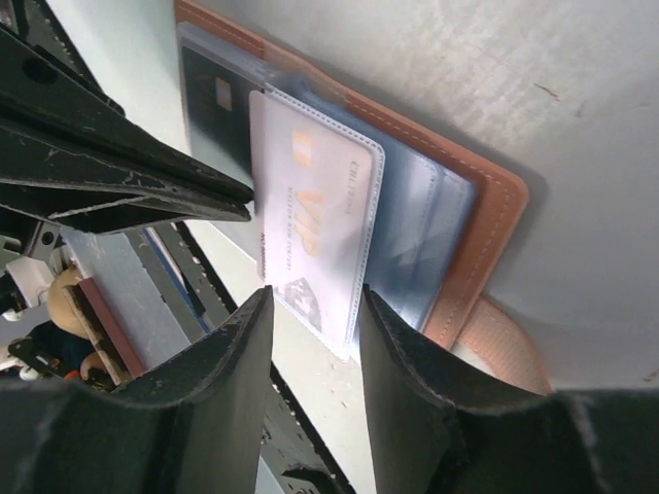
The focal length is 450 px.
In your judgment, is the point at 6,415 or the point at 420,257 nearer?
the point at 6,415

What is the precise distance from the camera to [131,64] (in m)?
0.241

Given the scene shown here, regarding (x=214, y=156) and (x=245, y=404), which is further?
(x=214, y=156)

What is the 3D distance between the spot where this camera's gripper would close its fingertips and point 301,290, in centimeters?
2.9

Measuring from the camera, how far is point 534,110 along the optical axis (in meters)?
0.098

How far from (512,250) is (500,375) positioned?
1.73 inches

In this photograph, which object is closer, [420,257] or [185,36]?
[420,257]

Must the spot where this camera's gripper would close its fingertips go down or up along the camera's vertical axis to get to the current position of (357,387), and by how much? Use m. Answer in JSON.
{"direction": "down", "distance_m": 0.050}

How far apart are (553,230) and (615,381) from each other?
43 mm

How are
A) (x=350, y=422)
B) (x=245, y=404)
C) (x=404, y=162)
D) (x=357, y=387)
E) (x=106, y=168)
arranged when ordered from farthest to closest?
1. (x=350, y=422)
2. (x=357, y=387)
3. (x=106, y=168)
4. (x=404, y=162)
5. (x=245, y=404)

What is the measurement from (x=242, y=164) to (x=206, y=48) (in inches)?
1.72

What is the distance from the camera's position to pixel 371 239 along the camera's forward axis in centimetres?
14.1

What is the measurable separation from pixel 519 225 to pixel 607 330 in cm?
3.3

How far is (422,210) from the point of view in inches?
4.85

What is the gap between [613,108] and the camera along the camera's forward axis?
0.287 ft

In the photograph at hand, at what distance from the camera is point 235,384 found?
0.255 feet

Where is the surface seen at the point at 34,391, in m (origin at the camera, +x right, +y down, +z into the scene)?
(-0.022, 0.011, 0.032)

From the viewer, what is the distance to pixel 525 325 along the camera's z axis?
125mm

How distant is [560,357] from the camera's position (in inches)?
4.79

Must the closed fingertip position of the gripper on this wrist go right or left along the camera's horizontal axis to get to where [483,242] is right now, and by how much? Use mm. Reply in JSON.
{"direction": "right", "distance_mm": 45}

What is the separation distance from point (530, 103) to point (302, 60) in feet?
0.247

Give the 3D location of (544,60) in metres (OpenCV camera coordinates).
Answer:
(0.045, -0.039, 0.093)

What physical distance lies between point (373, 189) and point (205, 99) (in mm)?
88

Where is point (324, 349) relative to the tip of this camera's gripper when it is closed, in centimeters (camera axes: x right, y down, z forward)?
(0.2, 3.4, 7.1)

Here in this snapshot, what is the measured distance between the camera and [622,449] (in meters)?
0.031

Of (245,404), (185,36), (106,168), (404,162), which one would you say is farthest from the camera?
(185,36)

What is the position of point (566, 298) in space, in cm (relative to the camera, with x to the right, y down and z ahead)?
(6.0, 1.3, 11.3)
